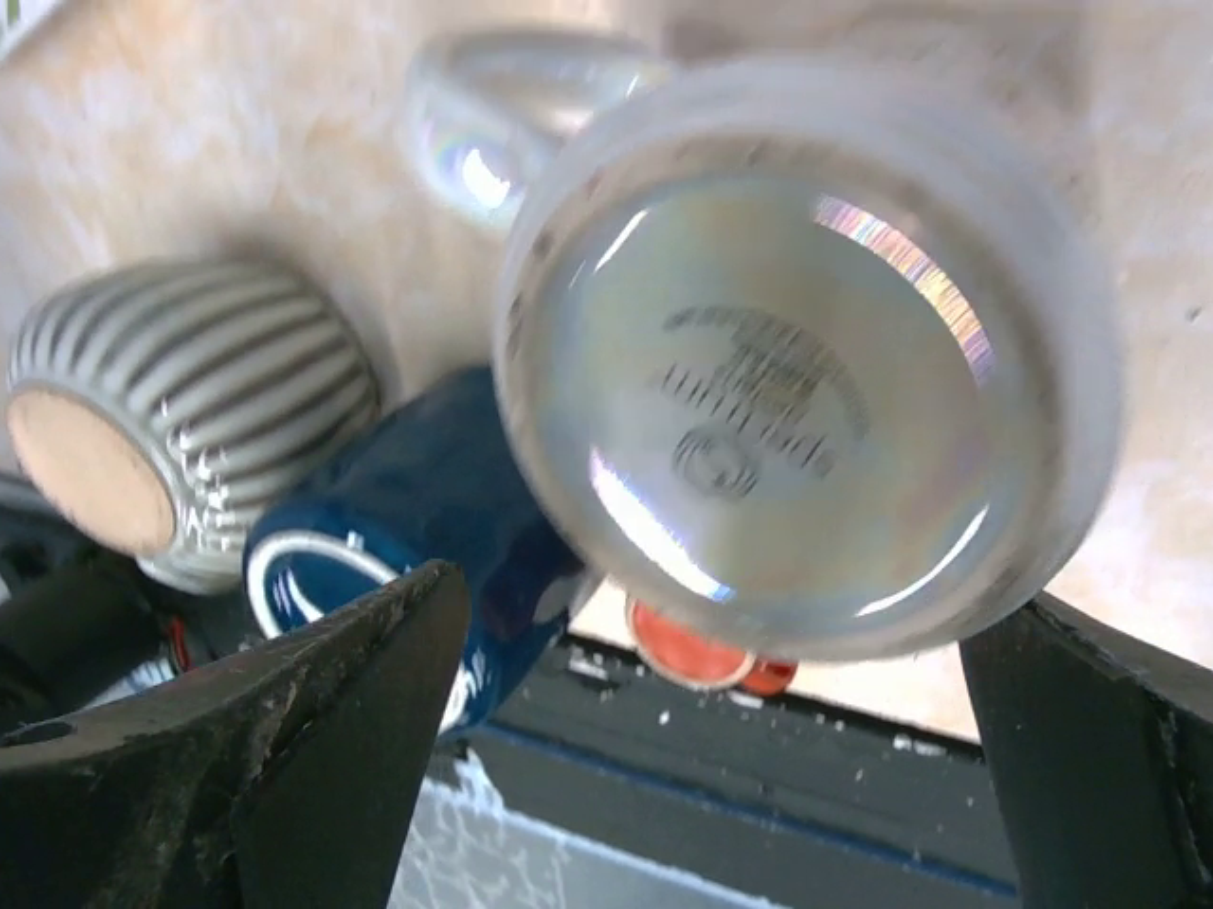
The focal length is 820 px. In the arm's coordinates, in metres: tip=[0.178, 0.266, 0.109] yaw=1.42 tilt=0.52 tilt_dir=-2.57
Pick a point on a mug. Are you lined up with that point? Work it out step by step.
Mug: at (190, 370)
Spot straight below the gripper: (837, 382)
Offset right in the picture ≈ -0.170 m
Offset up in the picture ≈ 0.002 m
Picture right, in the arm's axes = (cos(yaw), sin(yaw)) = (cos(1.42), sin(1.42)) = (0.150, 0.989)
Picture up, in the arm's axes = (-sin(yaw), cos(yaw)) = (-0.989, 0.150)
Move = offset right * picture right + offset up * picture up = -0.170 * (0.150, 0.989) + 0.002 * (-0.989, 0.150) = (-0.027, -0.168) m
Goal = tip + move = (0.178, 0.266) + (-0.027, -0.168) = (0.151, 0.098) m
Length of the move = sqrt((-0.027)^2 + (-0.168)^2) = 0.170 m
Lined up (within 0.02 m)? 0.170 >= 0.02, so no
